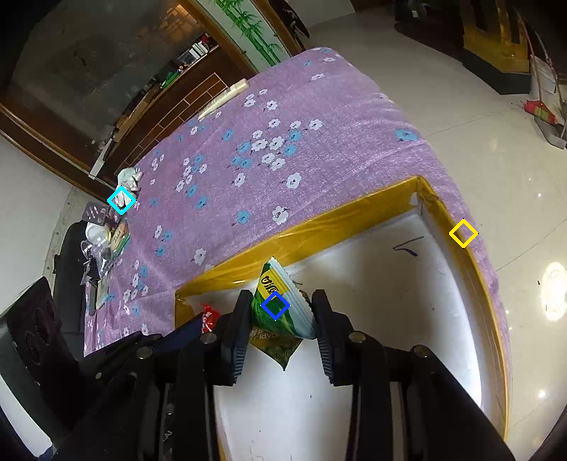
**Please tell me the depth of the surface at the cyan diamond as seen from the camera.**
Looks like 0.473 m.

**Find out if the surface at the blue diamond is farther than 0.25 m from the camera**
nope

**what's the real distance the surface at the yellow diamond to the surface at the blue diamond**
Straight line: 0.148 m.

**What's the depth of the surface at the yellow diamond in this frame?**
I'd say 0.124 m.

